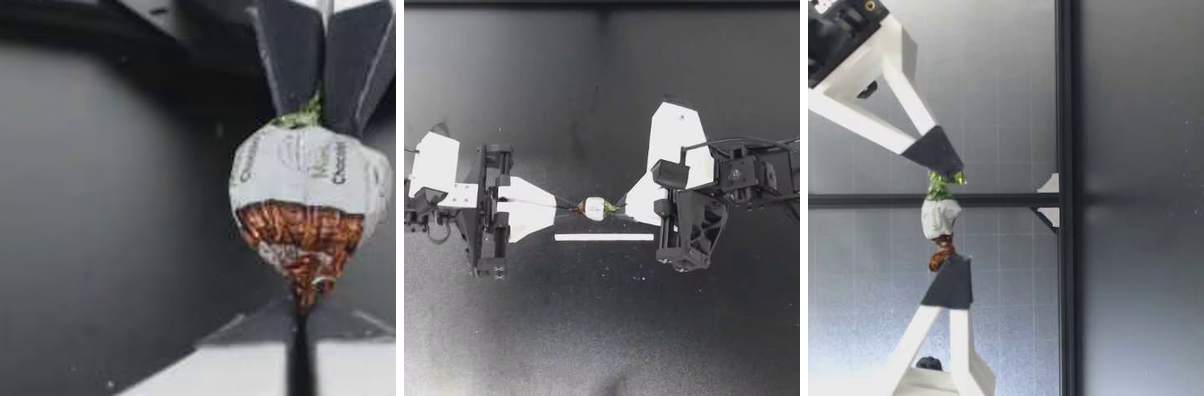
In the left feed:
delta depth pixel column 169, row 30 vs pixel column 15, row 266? approximately 5in
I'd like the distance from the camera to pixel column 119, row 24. approximately 24in
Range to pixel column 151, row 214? approximately 19in
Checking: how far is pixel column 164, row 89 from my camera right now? approximately 22in
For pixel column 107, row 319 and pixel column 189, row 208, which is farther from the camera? pixel column 189, row 208
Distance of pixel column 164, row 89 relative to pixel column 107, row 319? approximately 7in
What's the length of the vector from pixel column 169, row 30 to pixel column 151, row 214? approximately 5in
